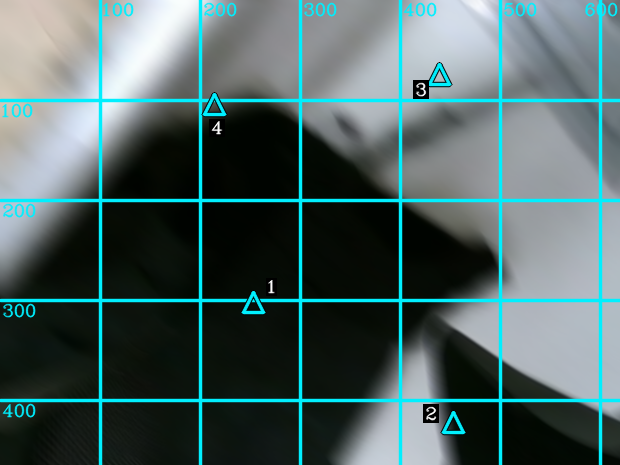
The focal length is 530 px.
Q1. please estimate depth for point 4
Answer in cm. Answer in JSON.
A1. {"estimate_cm": 27.7}

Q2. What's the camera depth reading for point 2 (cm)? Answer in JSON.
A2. {"estimate_cm": 12.4}

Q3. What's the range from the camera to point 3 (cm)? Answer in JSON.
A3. {"estimate_cm": 26.0}

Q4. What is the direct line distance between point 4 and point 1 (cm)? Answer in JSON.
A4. {"estimate_cm": 10.8}

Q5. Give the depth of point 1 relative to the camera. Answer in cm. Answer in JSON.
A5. {"estimate_cm": 29.8}

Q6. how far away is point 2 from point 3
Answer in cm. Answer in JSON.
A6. {"estimate_cm": 18.5}

